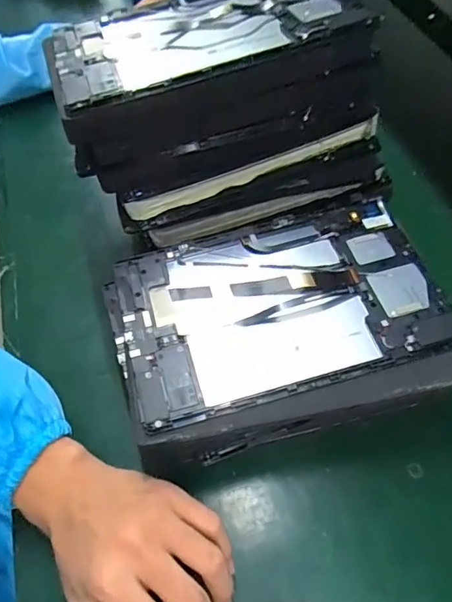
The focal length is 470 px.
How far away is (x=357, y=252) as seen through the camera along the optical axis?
1.279 ft

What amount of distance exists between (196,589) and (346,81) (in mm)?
388

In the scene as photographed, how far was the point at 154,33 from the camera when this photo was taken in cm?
40.1

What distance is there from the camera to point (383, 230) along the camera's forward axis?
15.84 inches

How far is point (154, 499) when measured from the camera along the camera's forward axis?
12.36 inches

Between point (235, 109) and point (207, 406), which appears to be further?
point (235, 109)

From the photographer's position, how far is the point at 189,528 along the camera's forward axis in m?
0.30

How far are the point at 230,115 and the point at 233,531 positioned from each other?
326 millimetres

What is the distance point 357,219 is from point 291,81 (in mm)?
125

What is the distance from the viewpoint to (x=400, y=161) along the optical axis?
1.657ft

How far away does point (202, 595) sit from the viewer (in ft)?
0.95

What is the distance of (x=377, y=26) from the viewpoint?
0.35 metres

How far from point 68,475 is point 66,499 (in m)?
0.02

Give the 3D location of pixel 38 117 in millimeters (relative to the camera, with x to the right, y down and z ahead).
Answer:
(-286, -281, 707)

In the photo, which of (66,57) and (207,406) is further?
(66,57)

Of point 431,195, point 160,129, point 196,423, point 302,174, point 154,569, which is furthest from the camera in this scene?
point 431,195

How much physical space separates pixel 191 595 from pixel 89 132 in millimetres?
317

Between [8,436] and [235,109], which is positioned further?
[235,109]

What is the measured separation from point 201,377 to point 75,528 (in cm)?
12.9

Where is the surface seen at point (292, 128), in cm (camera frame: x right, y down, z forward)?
(5.6, -14.6, 40.0)

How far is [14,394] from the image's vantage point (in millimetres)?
350

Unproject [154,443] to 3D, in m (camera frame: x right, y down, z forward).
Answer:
(-0.048, 0.096, 0.317)

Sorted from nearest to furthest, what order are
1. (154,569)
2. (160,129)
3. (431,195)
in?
(154,569) < (160,129) < (431,195)
